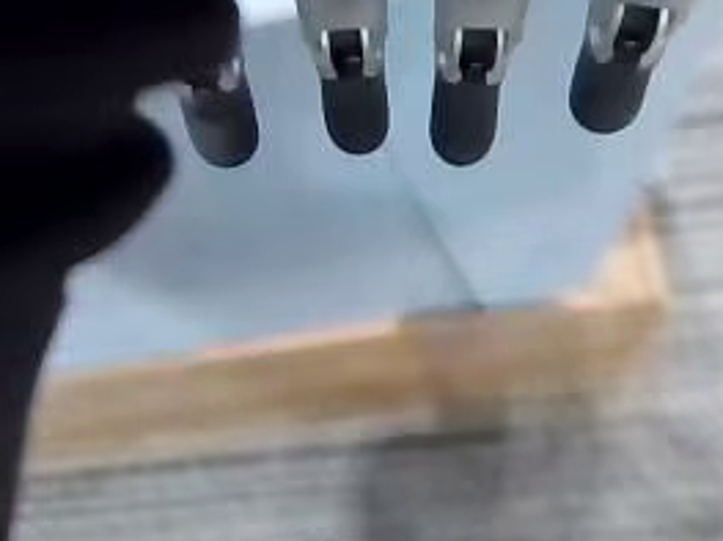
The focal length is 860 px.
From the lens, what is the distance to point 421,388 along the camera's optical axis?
0.535 m

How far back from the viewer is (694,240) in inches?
23.01

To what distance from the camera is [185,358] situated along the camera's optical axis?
1.495ft

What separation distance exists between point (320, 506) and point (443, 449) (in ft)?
0.286

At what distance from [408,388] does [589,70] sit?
0.387 meters

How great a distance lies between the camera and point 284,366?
1.577ft

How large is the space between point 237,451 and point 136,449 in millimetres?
69

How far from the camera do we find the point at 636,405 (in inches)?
22.15

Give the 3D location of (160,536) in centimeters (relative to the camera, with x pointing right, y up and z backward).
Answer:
(-12.9, -17.0, -57.4)

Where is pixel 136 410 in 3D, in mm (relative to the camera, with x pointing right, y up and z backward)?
(-136, -84, -532)

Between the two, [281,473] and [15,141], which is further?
[281,473]

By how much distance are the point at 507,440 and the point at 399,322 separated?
174 mm

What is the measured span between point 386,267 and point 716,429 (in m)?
0.308

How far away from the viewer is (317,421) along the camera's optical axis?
0.582 m

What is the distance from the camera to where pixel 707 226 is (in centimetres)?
58.6

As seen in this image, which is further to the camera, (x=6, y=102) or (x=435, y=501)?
(x=435, y=501)

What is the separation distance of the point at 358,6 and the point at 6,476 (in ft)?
0.318

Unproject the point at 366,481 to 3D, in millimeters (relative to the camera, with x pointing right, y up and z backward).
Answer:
(4, -135, -569)

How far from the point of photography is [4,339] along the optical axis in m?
0.065

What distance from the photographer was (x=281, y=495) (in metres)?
0.573
